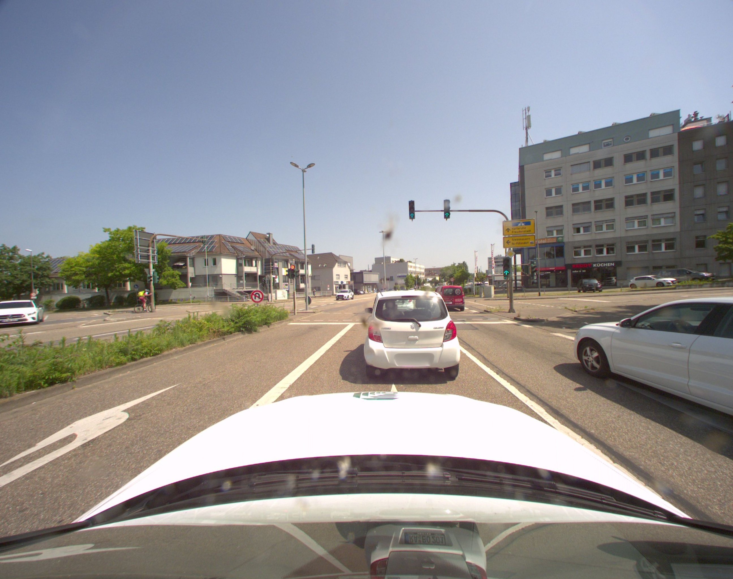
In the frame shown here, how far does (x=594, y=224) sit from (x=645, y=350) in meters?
47.3

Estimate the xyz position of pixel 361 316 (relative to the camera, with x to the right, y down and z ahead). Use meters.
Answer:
(-0.58, 1.63, 15.96)

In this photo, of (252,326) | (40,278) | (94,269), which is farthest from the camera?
(40,278)

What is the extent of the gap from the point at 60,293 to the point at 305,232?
5938 centimetres

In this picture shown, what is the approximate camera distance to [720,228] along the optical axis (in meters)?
34.1

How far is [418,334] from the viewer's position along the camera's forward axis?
14.5 feet

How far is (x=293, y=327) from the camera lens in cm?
1170

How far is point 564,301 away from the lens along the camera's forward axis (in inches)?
965

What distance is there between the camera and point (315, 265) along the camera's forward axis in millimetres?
79144

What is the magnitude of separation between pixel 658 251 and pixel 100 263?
255 feet

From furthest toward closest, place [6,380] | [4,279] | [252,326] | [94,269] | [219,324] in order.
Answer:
[4,279] > [94,269] > [252,326] > [219,324] > [6,380]

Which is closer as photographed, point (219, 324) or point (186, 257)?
point (219, 324)

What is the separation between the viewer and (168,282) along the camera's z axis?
39.5 metres

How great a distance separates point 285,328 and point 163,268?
4130 centimetres

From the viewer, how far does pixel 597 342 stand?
4625 mm

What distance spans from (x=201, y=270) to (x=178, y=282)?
5.03 m

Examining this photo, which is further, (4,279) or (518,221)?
(4,279)

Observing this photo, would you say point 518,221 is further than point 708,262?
No

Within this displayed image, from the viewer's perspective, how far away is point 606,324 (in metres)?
4.59

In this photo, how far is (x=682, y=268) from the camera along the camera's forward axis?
31326 mm

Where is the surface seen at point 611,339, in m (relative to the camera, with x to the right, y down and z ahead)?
(3.74, 0.79, 4.28)

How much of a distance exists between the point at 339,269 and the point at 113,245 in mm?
49102

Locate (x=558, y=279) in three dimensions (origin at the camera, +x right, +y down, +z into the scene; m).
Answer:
(30.05, -1.37, 44.11)
